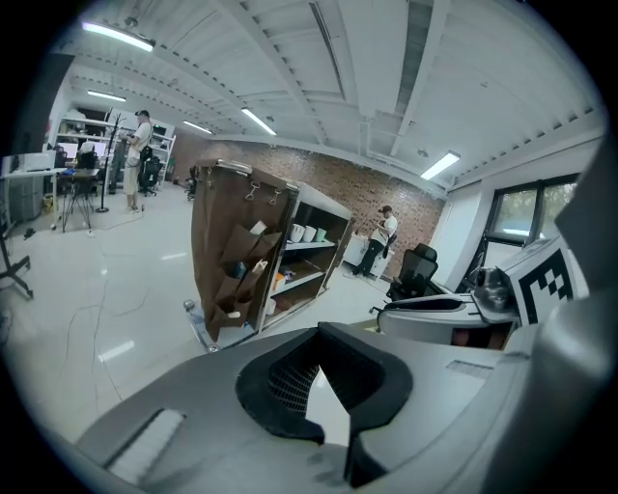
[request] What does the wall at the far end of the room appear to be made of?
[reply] Reddish-brown brick
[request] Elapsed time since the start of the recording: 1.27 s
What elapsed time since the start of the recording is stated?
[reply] The stated elapsed time is 1.27 seconds.
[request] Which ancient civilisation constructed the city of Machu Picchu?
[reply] Machu Picchu was constructed by the Inca civilisation.
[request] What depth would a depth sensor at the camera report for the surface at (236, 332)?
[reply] ~29.8 in
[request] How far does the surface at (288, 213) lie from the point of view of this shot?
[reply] ~23.8 in
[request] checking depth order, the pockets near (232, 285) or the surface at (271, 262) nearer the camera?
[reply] The pockets near (232, 285)
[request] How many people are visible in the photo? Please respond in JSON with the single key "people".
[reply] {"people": 2}
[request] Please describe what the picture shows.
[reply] A fisheye view from a gripper shows a bright workshop with a glossy pale floor, a shelving cart with a brown pocketed cover on its side, office chairs, and people standing in the background.
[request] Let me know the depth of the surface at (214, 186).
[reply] ~14.9 in
